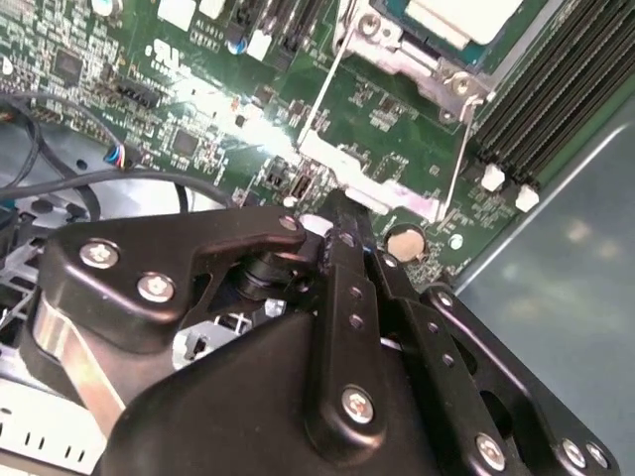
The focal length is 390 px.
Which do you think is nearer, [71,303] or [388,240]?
[71,303]

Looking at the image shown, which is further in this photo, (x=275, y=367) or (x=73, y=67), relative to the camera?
(x=73, y=67)

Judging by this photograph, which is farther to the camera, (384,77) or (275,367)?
(384,77)

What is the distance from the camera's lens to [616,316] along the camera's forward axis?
0.634 feet

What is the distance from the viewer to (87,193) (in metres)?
0.195

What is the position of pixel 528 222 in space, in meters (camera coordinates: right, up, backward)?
(0.106, 0.007, -0.195)

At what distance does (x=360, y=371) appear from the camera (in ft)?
0.225

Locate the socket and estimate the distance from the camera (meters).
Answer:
(382, 45), 0.157 meters

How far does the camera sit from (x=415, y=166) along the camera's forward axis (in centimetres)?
19.1

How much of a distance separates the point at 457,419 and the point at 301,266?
0.058 m

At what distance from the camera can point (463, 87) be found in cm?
16.6

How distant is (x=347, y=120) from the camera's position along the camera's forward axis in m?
0.181

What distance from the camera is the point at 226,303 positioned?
10.4 centimetres

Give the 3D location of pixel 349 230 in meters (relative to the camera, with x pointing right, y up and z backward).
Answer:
(0.011, 0.002, -0.133)

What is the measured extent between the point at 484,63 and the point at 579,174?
0.225ft

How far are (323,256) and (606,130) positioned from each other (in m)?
0.150

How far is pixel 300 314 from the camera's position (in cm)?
8.5

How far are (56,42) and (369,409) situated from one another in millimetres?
196

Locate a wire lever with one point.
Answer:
(323,90)
